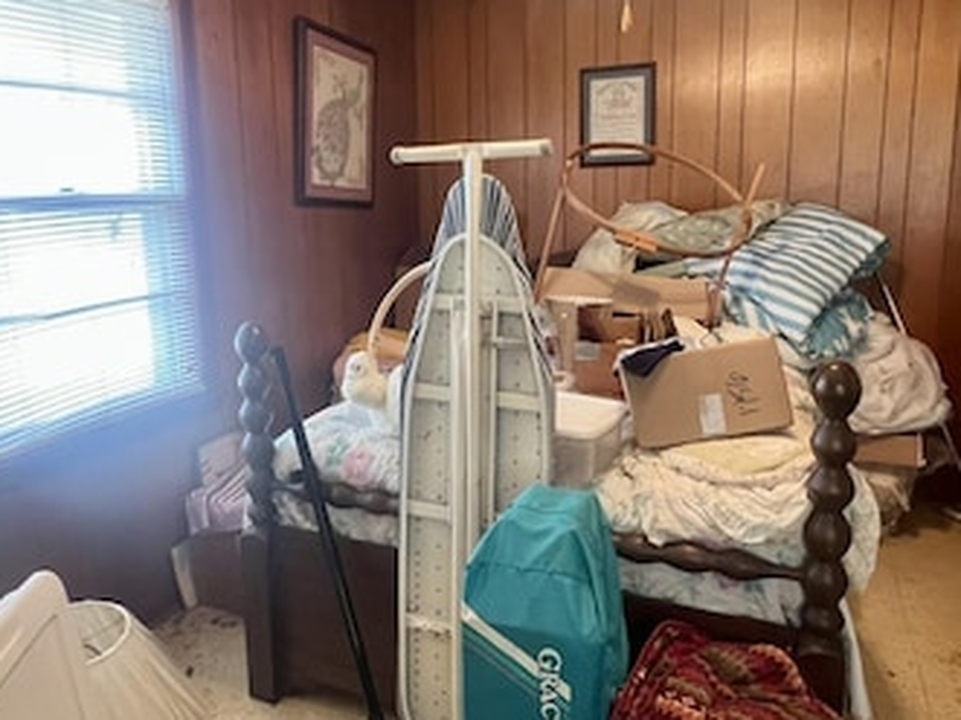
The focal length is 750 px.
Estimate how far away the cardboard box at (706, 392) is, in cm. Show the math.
Endpoints: (627, 404), (787, 380)
Physical size ≈ 38.0 cm
Size in pixels = √((787 - 627)² + (404 - 380)²) = 162 px
Depth = focal length × physical size / size in pixels = 750 × 38.0 / 162 = 175.9 cm
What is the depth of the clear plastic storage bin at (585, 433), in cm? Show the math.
Endpoints: (585, 394), (585, 488)
Physical size ≈ 21.0 cm
Size in pixels = 488 - 394 = 94 px
Depth = focal length × physical size / size in pixels = 750 × 21.0 / 94 = 167.6 cm
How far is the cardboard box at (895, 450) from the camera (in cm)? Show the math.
Endpoints: (854, 454), (926, 454)
Physical size ≈ 24.6 cm
Size in pixels = 926 - 854 = 72 px
Depth = focal length × physical size / size in pixels = 750 × 24.6 / 72 = 256.2 cm
